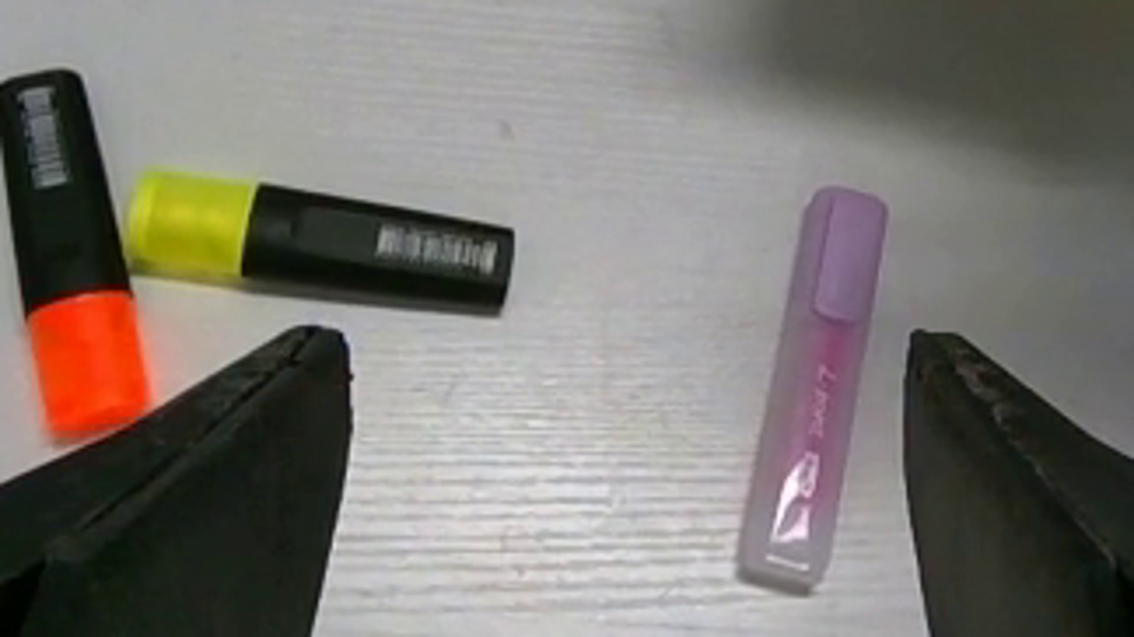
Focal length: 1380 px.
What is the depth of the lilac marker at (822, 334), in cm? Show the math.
True size ~ 11.6 cm
Opposite edges: (779, 585), (847, 191)
Apparent size = sqrt((847 - 779)**2 + (585 - 191)**2) = 400 px
Distance = focal length * true size / apparent size = 1380 * 11.6 / 400 = 40.0 cm
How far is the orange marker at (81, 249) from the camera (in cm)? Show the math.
True size ~ 2.6 cm
Opposite edges: (18, 262), (121, 242)
Apparent size = sqrt((121 - 18)**2 + (262 - 242)**2) = 105 px
Distance = focal length * true size / apparent size = 1380 * 2.6 / 105 = 34.2 cm
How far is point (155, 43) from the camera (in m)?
0.411
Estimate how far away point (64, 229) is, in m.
0.367
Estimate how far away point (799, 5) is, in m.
0.455
